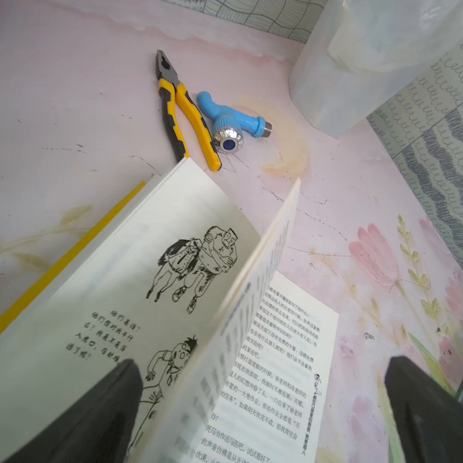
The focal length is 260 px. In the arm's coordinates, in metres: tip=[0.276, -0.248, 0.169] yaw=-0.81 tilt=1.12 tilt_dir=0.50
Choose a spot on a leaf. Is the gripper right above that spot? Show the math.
Leaf: pixel (80, 211)
Where the gripper would land: (179, 393)
Gap right in the image ≈ -0.108 m
Gap up in the image ≈ 0.124 m
Image right, in the arm's axes = (cos(yaw), sin(yaw)) = (cos(-0.81), sin(-0.81)) = (0.689, -0.724)
Image up, in the arm's axes = (-sin(yaw), cos(yaw)) = (0.724, 0.689)
Move = gap right * image right + gap up * image up = -0.108 * (0.689, -0.724) + 0.124 * (0.724, 0.689) = (0.015, 0.164) m
New position = tip + move = (0.276, -0.248) + (0.015, 0.164) = (0.291, -0.084) m
Length of the move = sqrt(0.015^2 + 0.164^2) = 0.165 m
Lined up (within 0.02 m)? 0.165 >= 0.02, so no
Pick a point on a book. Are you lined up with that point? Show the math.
Book: pixel (170, 293)
Where the gripper would land: (179, 393)
Gap right in the image ≈ -0.028 m
Gap up in the image ≈ 0.052 m
Image right, in the arm's axes = (cos(yaw), sin(yaw)) = (cos(-0.81), sin(-0.81)) = (0.689, -0.724)
Image up, in the arm's axes = (-sin(yaw), cos(yaw)) = (0.724, 0.689)
Move = gap right * image right + gap up * image up = -0.028 * (0.689, -0.724) + 0.052 * (0.724, 0.689) = (0.018, 0.056) m
New position = tip + move = (0.276, -0.248) + (0.018, 0.056) = (0.294, -0.192) m
Length of the move = sqrt(0.018^2 + 0.056^2) = 0.059 m
Lined up (within 0.02 m)? 0.059 >= 0.02, so no
